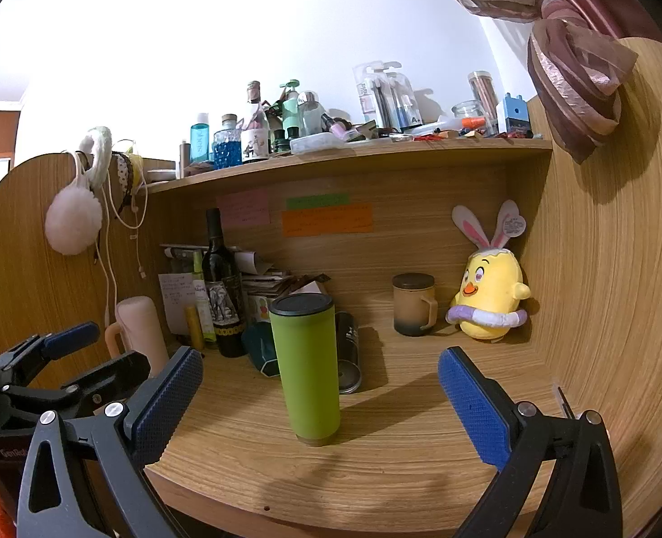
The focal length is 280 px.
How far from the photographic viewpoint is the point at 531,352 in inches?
15.85

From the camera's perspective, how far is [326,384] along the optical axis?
0.895 ft

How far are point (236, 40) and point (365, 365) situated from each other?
2.901 ft

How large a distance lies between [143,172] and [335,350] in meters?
0.526

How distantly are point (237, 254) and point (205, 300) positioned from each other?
0.118 m

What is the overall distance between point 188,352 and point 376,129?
372 mm

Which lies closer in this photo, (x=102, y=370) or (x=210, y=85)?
(x=102, y=370)

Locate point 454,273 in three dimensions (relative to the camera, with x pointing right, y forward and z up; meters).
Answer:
(0.284, 0.594, -0.010)

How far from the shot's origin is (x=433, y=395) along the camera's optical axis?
14.16 inches

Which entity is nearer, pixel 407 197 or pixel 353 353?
pixel 353 353

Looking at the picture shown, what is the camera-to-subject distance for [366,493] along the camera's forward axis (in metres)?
0.211

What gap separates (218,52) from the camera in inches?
22.43

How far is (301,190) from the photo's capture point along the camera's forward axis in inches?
24.31

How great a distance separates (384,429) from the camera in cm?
30.6

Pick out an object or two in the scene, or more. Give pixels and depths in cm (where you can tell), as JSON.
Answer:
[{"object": "lidded glass mug", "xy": [412, 303]}, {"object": "yellow chick plush", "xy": [489, 297], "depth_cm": 43.9}]

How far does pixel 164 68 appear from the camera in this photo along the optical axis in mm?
603

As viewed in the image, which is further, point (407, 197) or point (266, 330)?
point (407, 197)

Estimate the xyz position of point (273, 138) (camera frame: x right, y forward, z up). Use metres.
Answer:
(-0.105, 0.472, 0.245)
